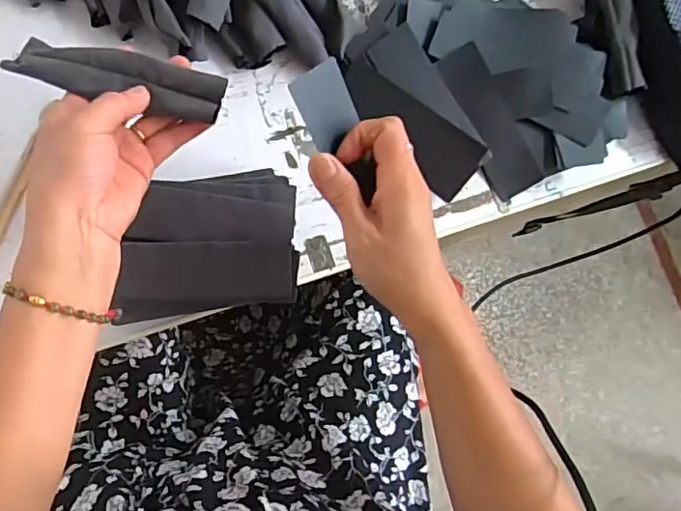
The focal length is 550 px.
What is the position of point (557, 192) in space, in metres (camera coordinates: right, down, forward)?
(0.214, -0.061, 0.589)

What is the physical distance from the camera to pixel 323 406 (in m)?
0.572

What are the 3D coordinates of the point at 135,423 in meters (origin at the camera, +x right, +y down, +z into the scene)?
(-0.197, 0.161, 0.501)

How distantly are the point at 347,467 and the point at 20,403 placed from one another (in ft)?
0.905

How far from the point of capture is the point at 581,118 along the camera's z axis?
0.562 m

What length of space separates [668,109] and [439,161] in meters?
0.238

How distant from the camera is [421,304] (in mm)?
355

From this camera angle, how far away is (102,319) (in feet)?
1.101

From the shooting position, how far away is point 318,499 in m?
0.411

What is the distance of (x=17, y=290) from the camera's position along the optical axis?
29.8cm

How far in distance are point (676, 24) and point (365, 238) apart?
0.428 m

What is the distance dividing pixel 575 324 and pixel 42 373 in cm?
138.7

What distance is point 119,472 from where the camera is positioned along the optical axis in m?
0.422

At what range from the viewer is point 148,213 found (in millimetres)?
415

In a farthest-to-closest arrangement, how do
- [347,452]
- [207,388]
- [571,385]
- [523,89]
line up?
[571,385]
[207,388]
[523,89]
[347,452]

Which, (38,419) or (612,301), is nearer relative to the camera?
(38,419)

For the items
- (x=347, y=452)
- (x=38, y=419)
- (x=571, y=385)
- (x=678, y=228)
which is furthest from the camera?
(x=678, y=228)

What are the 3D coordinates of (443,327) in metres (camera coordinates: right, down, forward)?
(0.063, 0.046, 0.356)

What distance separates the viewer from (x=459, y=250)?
54.70 inches

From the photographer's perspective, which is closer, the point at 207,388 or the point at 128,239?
the point at 128,239

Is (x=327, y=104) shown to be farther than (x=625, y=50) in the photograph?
No

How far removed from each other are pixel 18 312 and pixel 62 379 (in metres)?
0.047

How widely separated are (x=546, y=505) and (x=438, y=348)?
0.122 m
